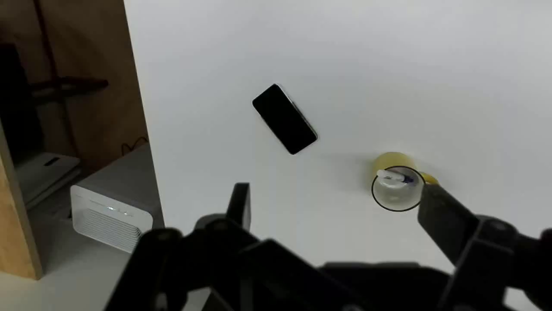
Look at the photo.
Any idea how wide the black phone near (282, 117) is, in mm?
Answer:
73 mm
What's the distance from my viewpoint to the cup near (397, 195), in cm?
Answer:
64.1 cm
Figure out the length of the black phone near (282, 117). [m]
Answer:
0.148 m
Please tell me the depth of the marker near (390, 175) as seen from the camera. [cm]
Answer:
58.3 cm
